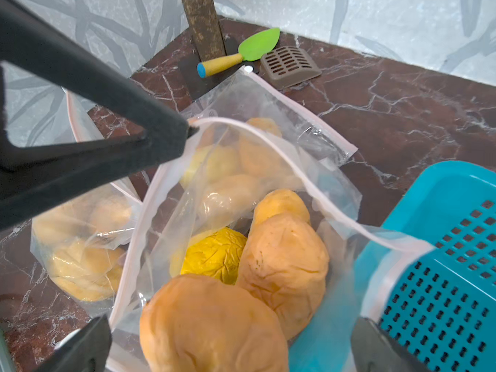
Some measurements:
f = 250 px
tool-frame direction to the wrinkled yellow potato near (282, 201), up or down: Down.
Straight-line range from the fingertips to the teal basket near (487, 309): 30.6cm.
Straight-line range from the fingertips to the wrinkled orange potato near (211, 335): 2.9cm.
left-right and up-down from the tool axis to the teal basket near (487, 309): 25.7cm right and 12.4cm down.
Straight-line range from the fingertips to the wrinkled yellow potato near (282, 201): 14.6cm.
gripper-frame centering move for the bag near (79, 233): 15.6cm left and 6.6cm down.
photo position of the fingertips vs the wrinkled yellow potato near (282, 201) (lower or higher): Lower.
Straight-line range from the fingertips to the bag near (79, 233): 22.2cm.
